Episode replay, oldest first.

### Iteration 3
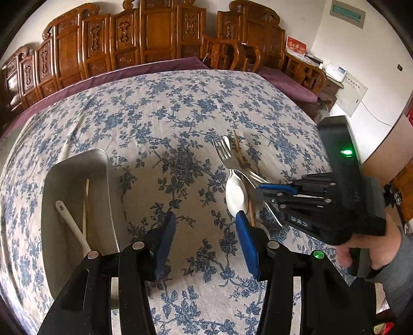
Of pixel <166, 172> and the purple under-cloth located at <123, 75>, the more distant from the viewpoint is the purple under-cloth located at <123, 75>.
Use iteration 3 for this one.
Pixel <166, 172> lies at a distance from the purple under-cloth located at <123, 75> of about 876 mm.

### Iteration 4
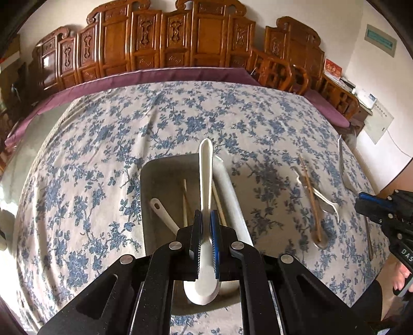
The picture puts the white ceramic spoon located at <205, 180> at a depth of 144 mm.
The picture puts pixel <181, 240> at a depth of 88 mm.
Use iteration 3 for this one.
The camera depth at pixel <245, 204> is 213 mm.
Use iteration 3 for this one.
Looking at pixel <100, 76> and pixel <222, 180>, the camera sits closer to pixel <222, 180>.

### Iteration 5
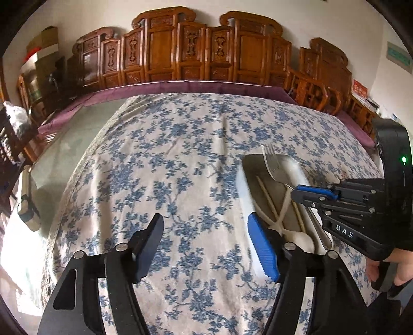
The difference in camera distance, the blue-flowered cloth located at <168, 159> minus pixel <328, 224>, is 227 mm.
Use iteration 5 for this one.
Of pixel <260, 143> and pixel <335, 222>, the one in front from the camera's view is pixel <335, 222>.
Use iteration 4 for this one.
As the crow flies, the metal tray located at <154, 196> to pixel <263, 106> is 435 mm.
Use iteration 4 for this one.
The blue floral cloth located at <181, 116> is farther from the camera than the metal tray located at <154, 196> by 144 mm.
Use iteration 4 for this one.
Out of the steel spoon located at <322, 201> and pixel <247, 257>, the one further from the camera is the steel spoon located at <322, 201>.
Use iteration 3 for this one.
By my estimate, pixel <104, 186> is 212 mm from the camera.
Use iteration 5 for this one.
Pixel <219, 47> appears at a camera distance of 919 mm.
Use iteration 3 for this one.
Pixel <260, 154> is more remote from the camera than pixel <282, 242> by 95 mm.
